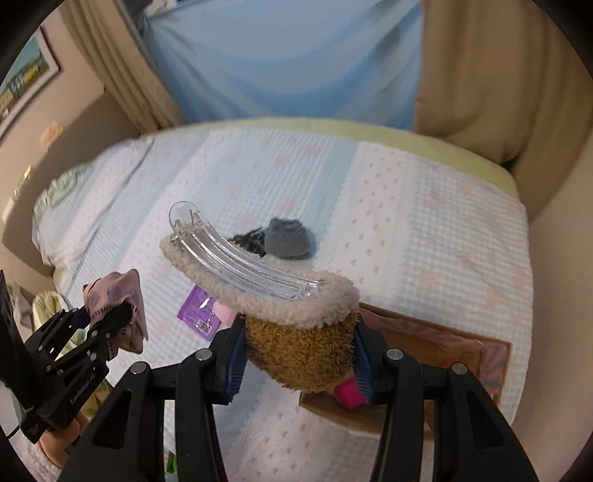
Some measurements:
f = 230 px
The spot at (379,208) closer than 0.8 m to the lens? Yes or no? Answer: Yes.
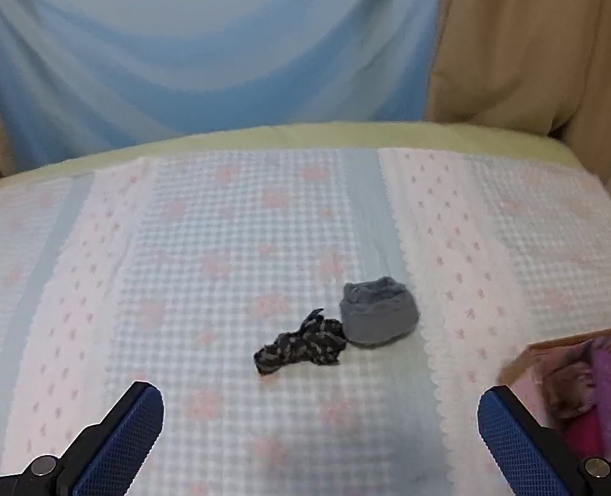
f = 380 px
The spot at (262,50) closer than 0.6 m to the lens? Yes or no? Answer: No.
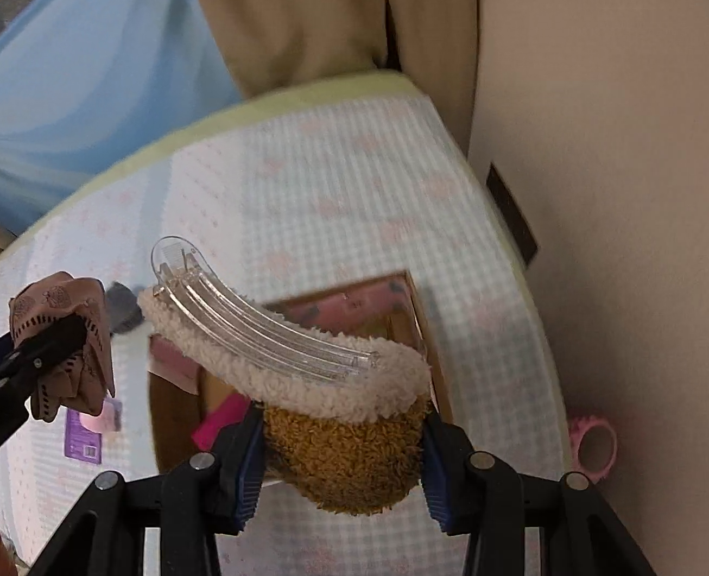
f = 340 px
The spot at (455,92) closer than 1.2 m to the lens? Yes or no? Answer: Yes.
